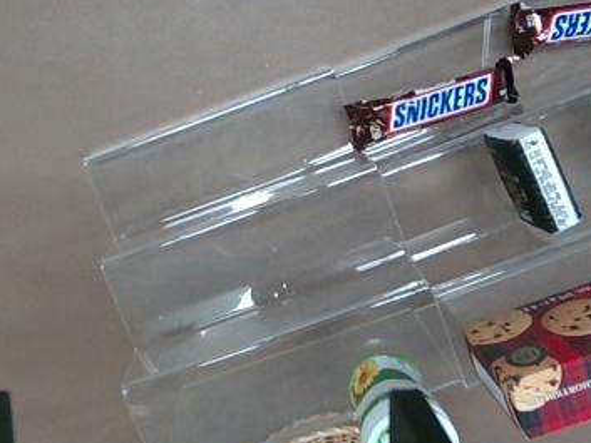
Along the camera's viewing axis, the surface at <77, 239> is 58.6cm out.
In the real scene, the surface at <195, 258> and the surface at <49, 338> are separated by 16.2cm, point to point.
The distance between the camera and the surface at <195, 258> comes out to 56.9cm.
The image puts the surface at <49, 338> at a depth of 60.4cm.
